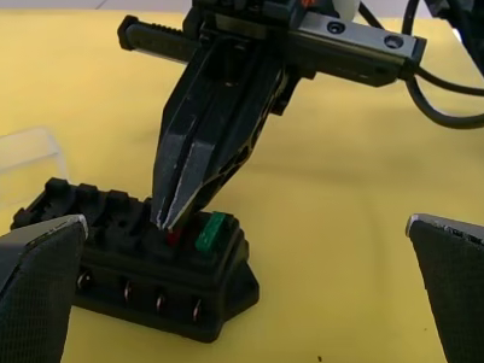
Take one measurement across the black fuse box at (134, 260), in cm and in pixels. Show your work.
Real size ≈ 4.6 cm
Endpoints: (122, 318), (148, 200)
Size in the image = √((148 − 122)² + (318 − 200)²) = 121 px
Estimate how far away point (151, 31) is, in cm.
19.9
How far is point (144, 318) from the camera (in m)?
0.172
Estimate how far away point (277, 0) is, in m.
0.159
